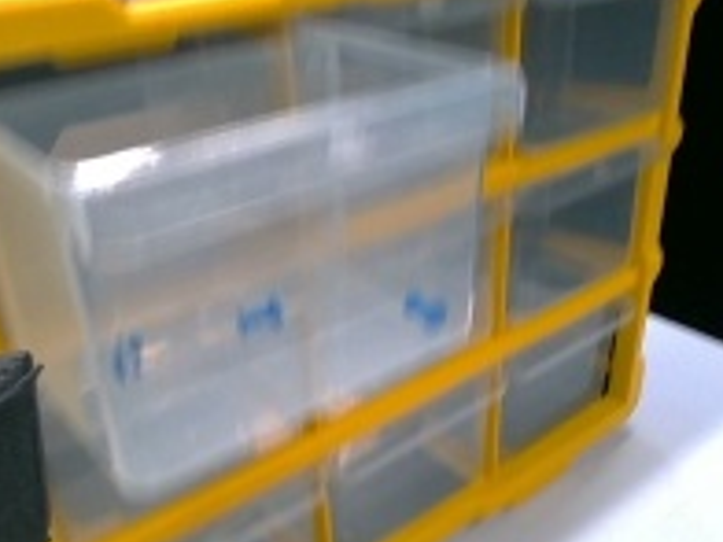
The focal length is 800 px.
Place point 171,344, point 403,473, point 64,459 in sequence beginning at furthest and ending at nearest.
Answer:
point 403,473
point 64,459
point 171,344

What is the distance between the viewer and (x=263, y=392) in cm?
20.0

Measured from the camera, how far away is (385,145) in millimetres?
179

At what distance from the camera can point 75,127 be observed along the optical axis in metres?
0.210

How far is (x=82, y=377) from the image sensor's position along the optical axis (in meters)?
0.174

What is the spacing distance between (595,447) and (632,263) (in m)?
0.124

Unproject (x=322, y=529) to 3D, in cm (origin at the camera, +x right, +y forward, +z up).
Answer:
(-1.9, 37.7, -12.5)

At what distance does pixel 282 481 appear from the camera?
0.342 metres

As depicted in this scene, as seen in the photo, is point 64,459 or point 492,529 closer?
point 64,459

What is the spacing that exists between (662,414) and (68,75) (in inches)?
18.03

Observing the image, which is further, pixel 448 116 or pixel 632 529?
pixel 632 529

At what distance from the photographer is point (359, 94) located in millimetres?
250

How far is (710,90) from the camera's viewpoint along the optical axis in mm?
1254

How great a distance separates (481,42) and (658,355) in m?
0.360

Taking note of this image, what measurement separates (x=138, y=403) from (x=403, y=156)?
82 millimetres

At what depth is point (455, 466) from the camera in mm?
444

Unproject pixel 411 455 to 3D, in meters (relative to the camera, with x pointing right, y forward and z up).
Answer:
(0.026, 0.415, -0.097)

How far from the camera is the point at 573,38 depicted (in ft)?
1.263

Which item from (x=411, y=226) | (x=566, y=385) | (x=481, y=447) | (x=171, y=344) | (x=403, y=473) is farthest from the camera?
(x=566, y=385)

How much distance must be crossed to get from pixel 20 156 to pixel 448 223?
4.39 inches

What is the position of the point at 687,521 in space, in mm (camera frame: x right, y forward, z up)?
(189, 459, -145)

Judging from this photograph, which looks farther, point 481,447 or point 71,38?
point 481,447

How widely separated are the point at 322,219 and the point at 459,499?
299 mm
